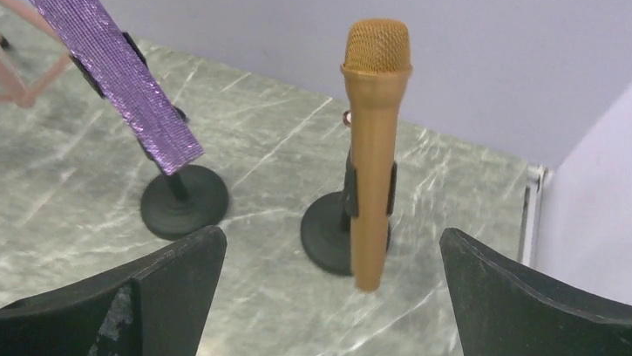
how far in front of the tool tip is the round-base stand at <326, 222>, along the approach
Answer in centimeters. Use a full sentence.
In the gripper's forward direction, the gap from the tips to the round-base stand at <326, 222> measures 19.3 centimeters.
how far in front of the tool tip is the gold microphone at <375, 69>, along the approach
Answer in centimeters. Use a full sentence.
In the gripper's forward direction, the gap from the tips to the gold microphone at <375, 69> measures 13.7 centimeters.
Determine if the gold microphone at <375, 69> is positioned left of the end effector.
no
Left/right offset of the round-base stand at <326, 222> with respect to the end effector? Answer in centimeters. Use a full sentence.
The off-center distance of the round-base stand at <326, 222> from the gripper centerline is 1.9 centimeters to the left.
